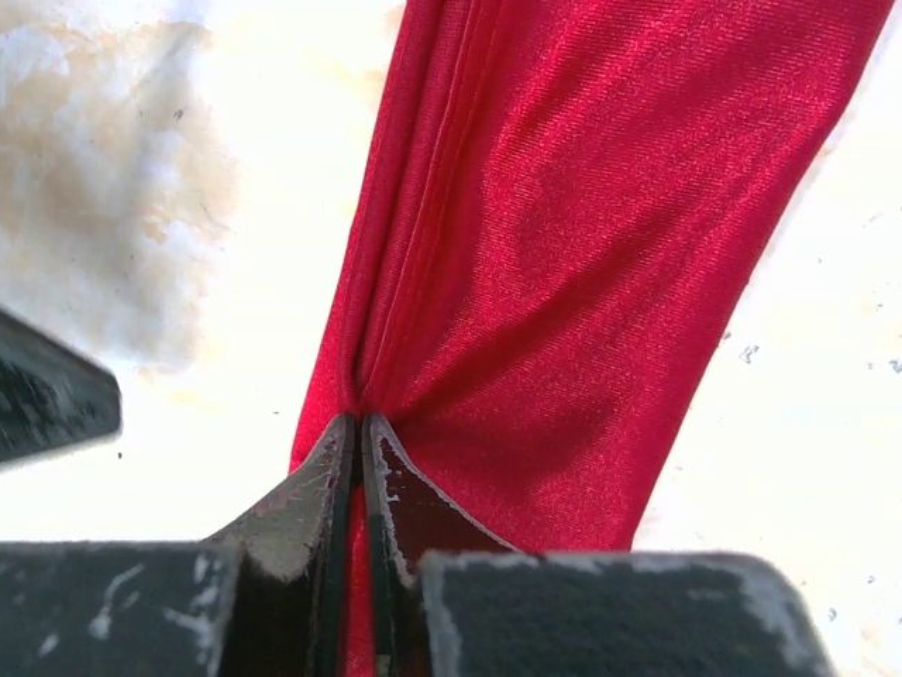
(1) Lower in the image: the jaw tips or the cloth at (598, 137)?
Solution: the jaw tips
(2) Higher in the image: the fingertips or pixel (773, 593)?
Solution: the fingertips
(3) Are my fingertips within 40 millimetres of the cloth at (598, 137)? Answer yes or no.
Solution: no
